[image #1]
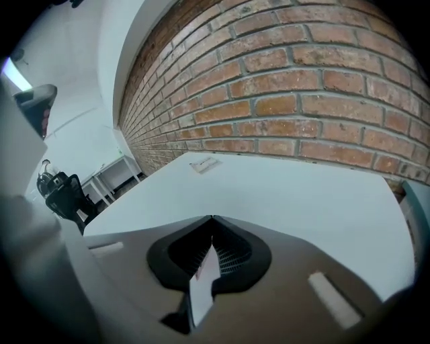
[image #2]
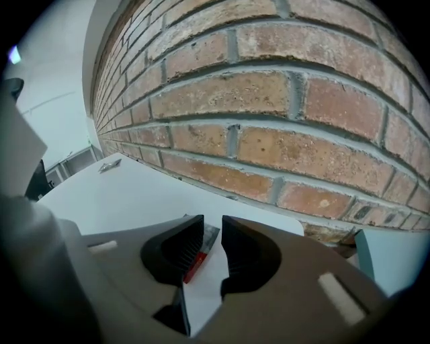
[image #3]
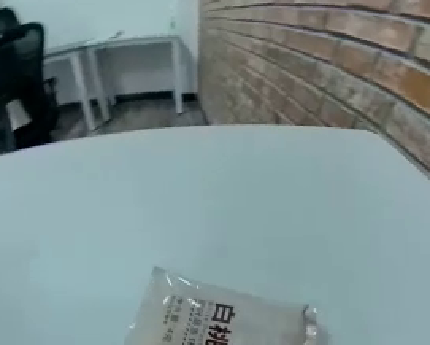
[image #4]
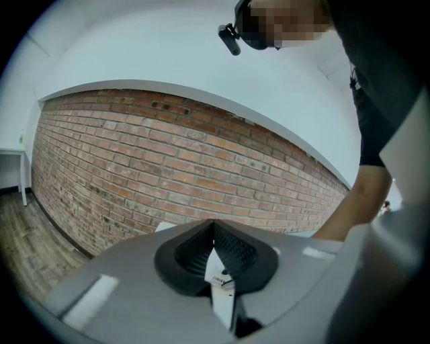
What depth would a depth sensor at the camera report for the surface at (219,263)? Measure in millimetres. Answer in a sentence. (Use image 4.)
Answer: From where the picture was taken, the surface at (219,263) is about 320 mm away.
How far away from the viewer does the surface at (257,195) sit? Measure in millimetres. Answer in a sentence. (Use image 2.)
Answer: Judging by eye, the surface at (257,195) is 138 mm from the camera.
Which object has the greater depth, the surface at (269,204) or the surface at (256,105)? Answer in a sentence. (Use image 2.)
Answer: Between the surface at (269,204) and the surface at (256,105), the more distant from the lens is the surface at (269,204).
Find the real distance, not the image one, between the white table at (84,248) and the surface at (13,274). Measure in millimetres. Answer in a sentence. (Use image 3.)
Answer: The actual distance between the white table at (84,248) and the surface at (13,274) is close to 57 mm.
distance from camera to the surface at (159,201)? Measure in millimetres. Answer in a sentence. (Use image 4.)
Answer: The surface at (159,201) has a depth from the camera of 470 mm.
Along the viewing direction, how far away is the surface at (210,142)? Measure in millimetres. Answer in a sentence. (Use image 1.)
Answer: The surface at (210,142) has a depth from the camera of 401 mm.
